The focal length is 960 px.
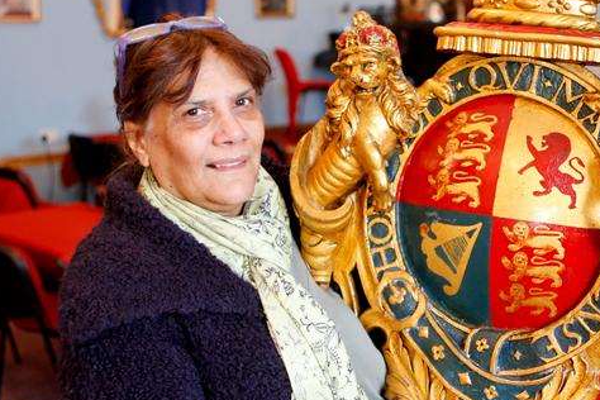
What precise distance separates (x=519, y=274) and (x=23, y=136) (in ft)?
25.4

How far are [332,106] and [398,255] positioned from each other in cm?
21

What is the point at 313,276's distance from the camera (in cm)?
133

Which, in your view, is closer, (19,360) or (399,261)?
(399,261)

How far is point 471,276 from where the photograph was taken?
46.7 inches

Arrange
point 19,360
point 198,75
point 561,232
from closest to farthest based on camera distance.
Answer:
point 561,232 → point 198,75 → point 19,360

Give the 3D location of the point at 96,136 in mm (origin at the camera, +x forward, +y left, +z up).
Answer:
(8570, 1726, 549)

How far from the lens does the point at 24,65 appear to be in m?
8.33

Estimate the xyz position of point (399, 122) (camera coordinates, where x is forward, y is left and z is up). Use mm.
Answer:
(1188, -123, 96)

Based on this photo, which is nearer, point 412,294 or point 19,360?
point 412,294

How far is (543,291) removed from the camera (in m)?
1.14

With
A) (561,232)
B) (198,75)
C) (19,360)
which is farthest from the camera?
(19,360)

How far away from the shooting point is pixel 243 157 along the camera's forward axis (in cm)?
134

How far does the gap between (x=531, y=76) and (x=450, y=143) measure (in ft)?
0.43

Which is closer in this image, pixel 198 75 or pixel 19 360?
pixel 198 75

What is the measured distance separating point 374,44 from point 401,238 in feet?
0.83

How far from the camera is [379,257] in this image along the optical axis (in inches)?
49.6

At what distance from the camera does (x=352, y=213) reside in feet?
4.18

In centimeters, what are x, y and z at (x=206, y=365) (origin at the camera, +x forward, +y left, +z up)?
(124, 12, -21)

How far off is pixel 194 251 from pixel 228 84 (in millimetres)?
237

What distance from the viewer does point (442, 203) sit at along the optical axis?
3.90 feet

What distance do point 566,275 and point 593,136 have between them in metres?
0.17

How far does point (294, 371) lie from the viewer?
126cm
